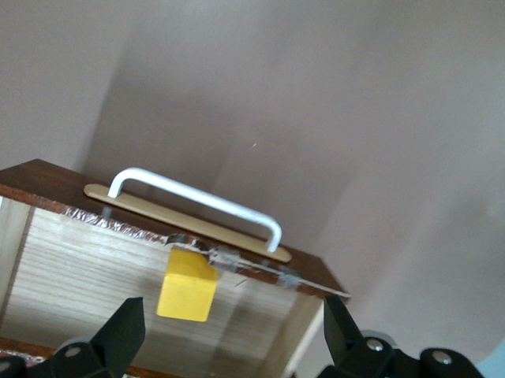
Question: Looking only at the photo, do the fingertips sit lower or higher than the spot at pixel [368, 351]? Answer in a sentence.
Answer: In the photo, the fingertips appear higher than the spot at pixel [368, 351].

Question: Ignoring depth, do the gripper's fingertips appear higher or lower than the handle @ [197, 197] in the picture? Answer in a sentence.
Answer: The gripper's fingertips are lower in the picture.

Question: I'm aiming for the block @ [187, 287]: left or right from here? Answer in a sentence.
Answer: Aligning the TCP with the block @ [187, 287] requires a shift to the left.

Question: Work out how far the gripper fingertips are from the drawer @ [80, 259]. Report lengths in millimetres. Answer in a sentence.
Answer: The drawer @ [80, 259] lies roughly 231mm from the fingertips.

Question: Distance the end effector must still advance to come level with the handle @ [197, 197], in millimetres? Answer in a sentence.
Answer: The approach-axis offset between the TCP and the handle @ [197, 197] is 123mm.

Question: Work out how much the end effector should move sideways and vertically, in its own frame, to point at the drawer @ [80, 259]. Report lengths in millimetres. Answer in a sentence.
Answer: Aligning the claw with the drawer @ [80, 259] in gripper coordinates takes 170mm to the left and 31mm down.

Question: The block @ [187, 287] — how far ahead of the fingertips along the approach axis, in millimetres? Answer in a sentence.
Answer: Looking down the gripper's axis, the fingertips are behind the block @ [187, 287] by 120mm.

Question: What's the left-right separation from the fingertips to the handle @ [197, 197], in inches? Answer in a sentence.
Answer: The left/right displacement of the handle @ [197, 197] relative to the tool tip is 1.6in to the left.

